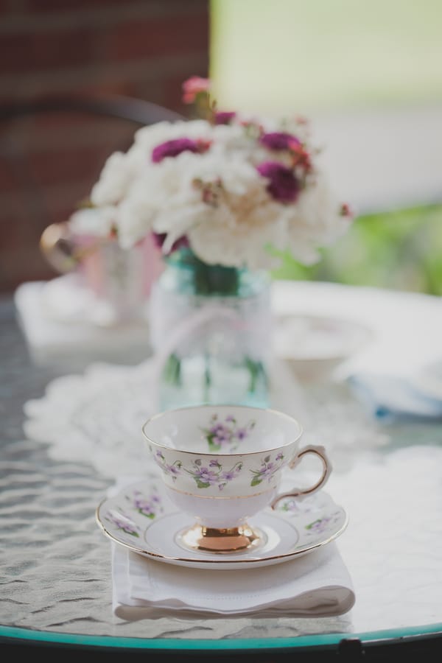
When the teacup at [227, 468] and the blue glass mason jar are compared by camera distance, the farther is the blue glass mason jar.
Edge to edge, the teacup at [227, 468] spans 9.1 centimetres.
The breadth of the flower bouquet is about 24.6 centimetres.
